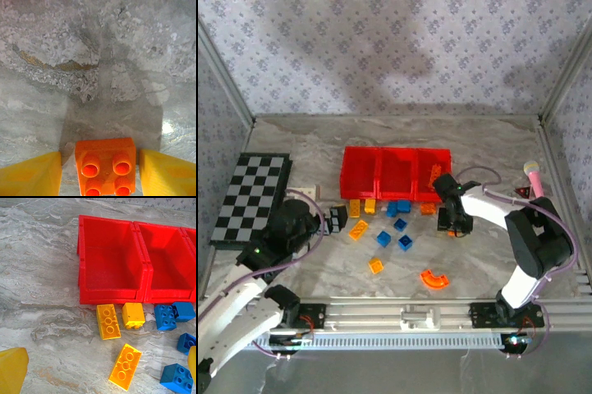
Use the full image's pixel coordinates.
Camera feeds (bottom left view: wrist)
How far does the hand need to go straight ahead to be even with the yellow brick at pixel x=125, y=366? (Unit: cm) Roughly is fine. 11 cm
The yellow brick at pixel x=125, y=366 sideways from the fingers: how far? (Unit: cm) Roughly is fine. right 3 cm
